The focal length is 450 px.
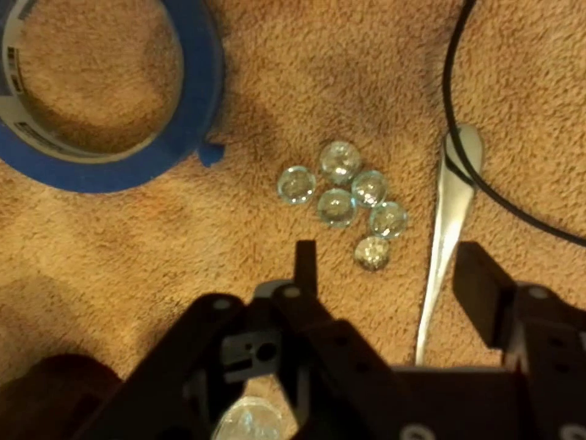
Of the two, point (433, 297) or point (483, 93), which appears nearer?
point (483, 93)

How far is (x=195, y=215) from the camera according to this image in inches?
8.69

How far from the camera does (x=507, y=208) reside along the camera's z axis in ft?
0.70

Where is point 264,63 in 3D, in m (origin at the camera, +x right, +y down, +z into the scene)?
(-0.013, -0.071, 0.204)

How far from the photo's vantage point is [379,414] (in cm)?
7.3

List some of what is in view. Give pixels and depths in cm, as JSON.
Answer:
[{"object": "tan towel", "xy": [152, 238], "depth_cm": 22.4}]

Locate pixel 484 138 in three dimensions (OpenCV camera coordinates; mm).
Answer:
(93, -40, 215)

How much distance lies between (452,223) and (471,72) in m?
0.07

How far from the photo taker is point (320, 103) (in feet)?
0.69

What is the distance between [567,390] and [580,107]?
0.17 meters

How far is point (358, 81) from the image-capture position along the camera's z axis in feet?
0.68

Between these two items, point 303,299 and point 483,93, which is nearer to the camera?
point 303,299

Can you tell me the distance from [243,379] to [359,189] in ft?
0.40

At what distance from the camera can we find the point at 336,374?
8.5 cm

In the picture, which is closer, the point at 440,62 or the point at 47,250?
the point at 440,62

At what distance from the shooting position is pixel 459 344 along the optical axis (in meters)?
0.24

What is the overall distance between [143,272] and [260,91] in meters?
0.11

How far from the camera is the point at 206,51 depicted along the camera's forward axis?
18.0 centimetres
